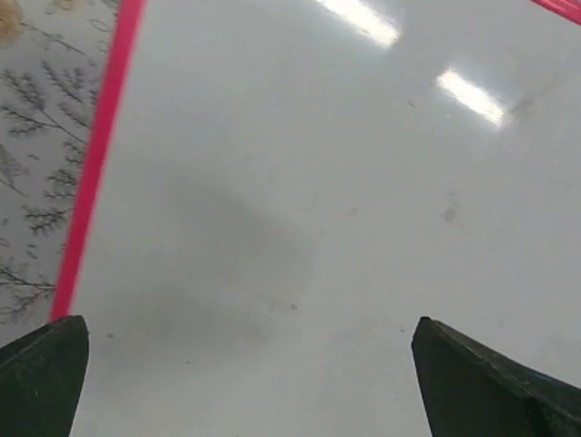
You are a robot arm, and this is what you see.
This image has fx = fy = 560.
### The point at (211, 26) — depth? [mm] No need to be exact.
161mm

### Now determine: the point at (72, 265) or the point at (492, 268), which is farther from the camera?
The point at (492, 268)

### How far into the scene is the point at (437, 171), counting from the camera? [mm] No need to be exact.
206mm

### I'm trying to tell which is farther from the camera, the point at (138, 410) or the point at (269, 132).
The point at (138, 410)

### Depth of the point at (305, 224) from the viewer? [mm] No need to be exact.
197mm

### Please determine how far apart the point at (437, 171) and the point at (211, 26) are. [mm] No need to be exact.
95mm

